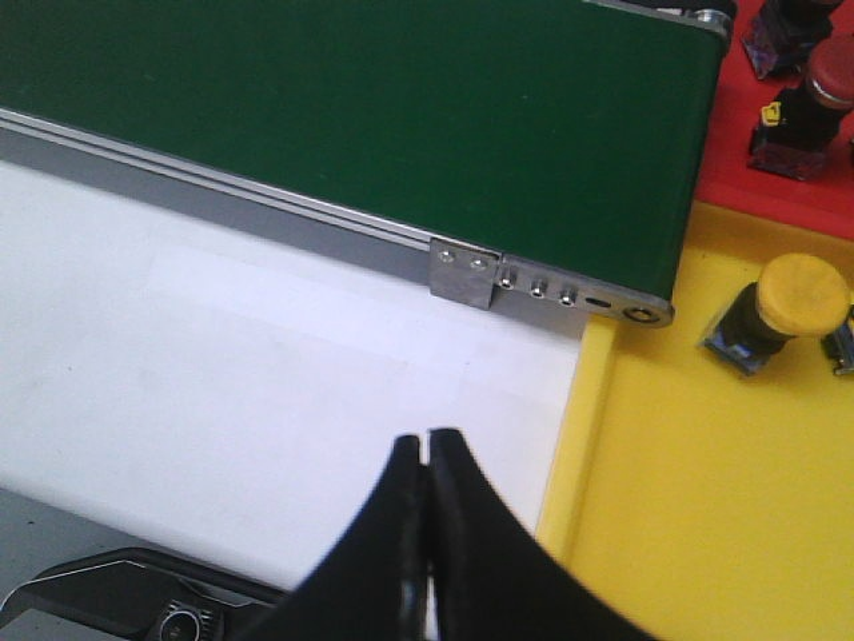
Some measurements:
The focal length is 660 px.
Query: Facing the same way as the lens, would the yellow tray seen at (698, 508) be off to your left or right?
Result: right
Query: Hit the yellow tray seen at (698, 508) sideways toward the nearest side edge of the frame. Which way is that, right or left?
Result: right
